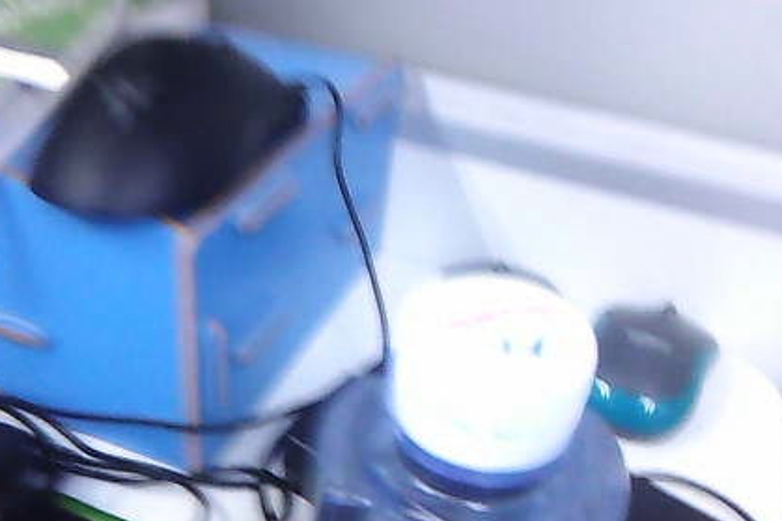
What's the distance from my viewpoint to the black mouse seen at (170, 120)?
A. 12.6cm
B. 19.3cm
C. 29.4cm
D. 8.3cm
C
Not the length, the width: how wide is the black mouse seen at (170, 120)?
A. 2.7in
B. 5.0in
A
